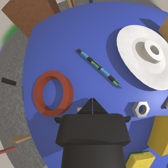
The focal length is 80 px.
**Question:** dist the nut at 143,111 to the spot at 16,51? Reply in plain English.
**Answer:** Straight line: 303.2 cm.

**Question:** dist the plate at 138,62 to the spot at 115,64? Reply in plain English.
**Answer:** Straight line: 6.1 cm.

**Question:** dist the pen at 99,68 to the block at 161,132? Reply in plain English.
**Answer:** Straight line: 19.6 cm.

**Question:** dist the spot at 134,105 to the spot at 38,41? Reply in plain English.
**Answer:** Straight line: 38.0 cm.

**Question:** dist the spot at 66,32 to the spot at 81,65? Reply in plain English.
**Answer:** Straight line: 14.4 cm.

